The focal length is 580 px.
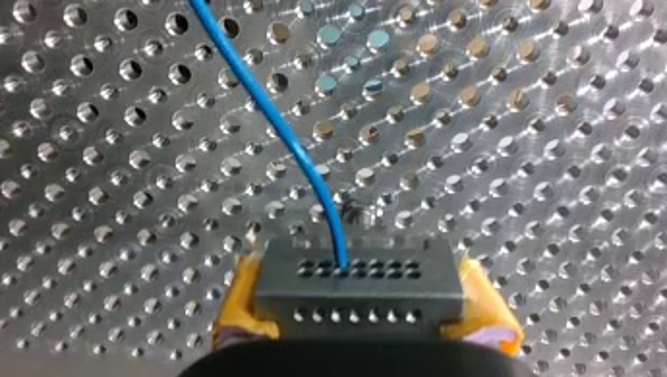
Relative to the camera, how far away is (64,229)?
0.285 meters

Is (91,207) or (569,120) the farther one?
(91,207)

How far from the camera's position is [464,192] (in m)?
0.262

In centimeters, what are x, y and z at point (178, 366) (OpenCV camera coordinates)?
(-8.3, 9.6, 31.6)

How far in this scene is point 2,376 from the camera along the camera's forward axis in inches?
12.77

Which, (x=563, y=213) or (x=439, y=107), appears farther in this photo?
(x=563, y=213)

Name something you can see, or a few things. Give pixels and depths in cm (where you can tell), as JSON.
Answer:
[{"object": "perforated metal table", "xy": [567, 140], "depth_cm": 24.9}, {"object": "thin blue cable", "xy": [263, 109]}, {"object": "small grey rectangular connector block", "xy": [360, 285]}]

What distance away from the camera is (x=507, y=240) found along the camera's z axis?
0.272m

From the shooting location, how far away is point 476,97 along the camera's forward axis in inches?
9.57

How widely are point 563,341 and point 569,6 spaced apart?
0.167 m

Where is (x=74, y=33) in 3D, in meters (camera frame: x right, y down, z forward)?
(-0.105, -0.063, 0.240)

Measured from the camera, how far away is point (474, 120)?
0.247 meters

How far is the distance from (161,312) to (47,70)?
128 mm

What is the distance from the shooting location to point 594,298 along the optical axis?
283 millimetres

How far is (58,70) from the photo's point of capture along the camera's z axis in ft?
0.812

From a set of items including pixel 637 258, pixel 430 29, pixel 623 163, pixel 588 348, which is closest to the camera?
pixel 430 29

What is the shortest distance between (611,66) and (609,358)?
0.510 feet

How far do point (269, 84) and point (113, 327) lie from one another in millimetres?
158
